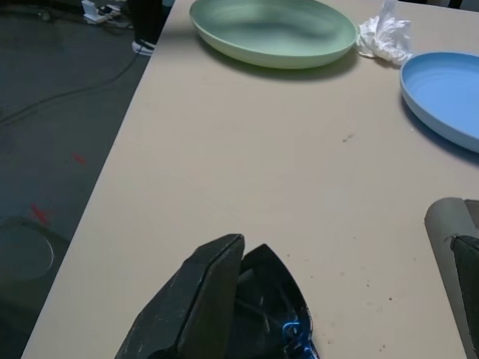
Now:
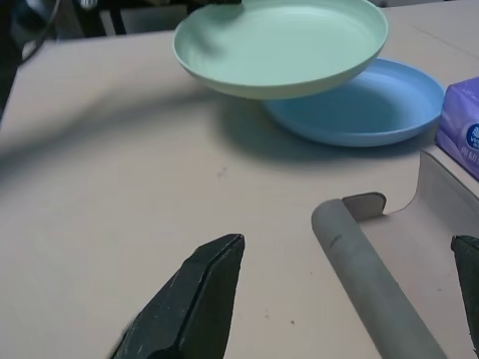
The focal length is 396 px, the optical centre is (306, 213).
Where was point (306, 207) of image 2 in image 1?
[420, 196]
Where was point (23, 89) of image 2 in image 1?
[181, 10]
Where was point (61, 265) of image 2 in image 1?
[194, 179]
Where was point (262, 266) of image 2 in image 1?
[370, 238]
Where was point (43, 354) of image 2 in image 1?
[170, 250]
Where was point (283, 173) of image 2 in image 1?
[404, 158]
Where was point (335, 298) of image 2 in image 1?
[433, 290]
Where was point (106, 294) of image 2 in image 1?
[229, 217]
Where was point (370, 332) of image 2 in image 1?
[461, 332]
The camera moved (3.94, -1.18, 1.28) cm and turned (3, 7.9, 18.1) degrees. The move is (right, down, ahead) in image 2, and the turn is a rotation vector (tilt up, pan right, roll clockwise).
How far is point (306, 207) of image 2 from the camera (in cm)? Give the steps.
Match in image 1: (420, 196)
Lens distortion: small
Without the rotation = (420, 196) rotated by (-3, -7.9, -18.1) degrees = (356, 192)
Parallax in x = 356 − 306 = 50 px
Pixels from centre = 356 − 306 = 50 px
Depth = (focal length × move right − pixels from centre × move ahead) ÷ parallax = (396 × 3.94 − 50 × 1.28) ÷ 50 = (1560.24 − 64) ÷ 50 = 1496.24 ÷ 50 = 29.9 cm
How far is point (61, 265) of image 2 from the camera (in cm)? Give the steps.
Match in image 1: (194, 179)
Lens distortion: small
Without the rotation = (194, 179) rotated by (-3, -7.9, -18.1) degrees = (131, 245)
Parallax in x = 131 − 61 = 70 px
Pixels from centre = 131 − 306 = -175 px
Depth = (focal length × move right − pixels from centre × move ahead) ÷ parallax = (396 × 3.94 − (-175) × 1.28) ÷ 70 = (1560.24 − (-224)) ÷ 70 = 1784.24 ÷ 70 = 25.5 cm
